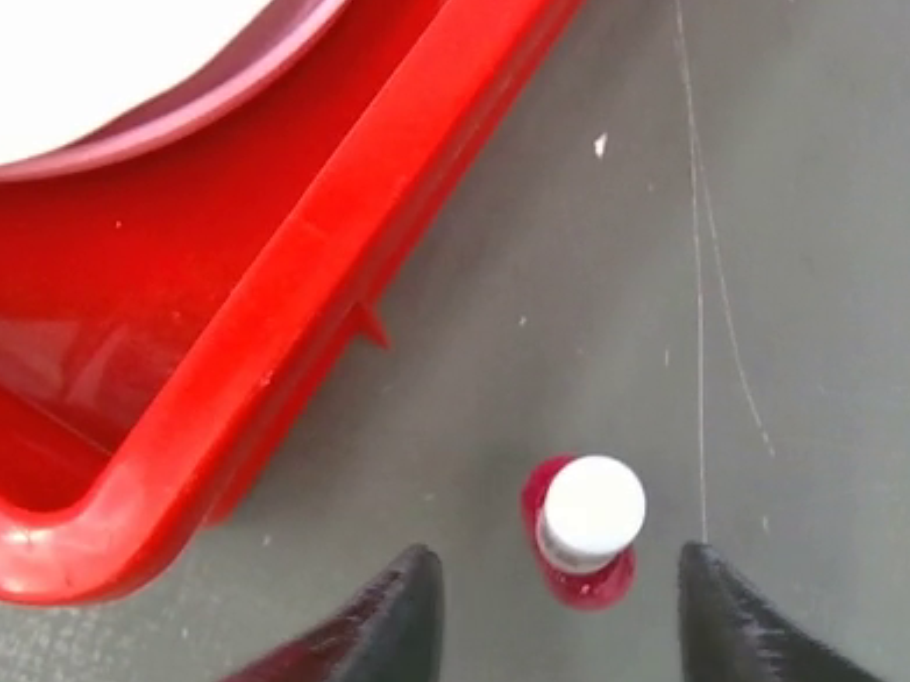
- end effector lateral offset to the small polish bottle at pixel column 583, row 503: Right: 3 mm.
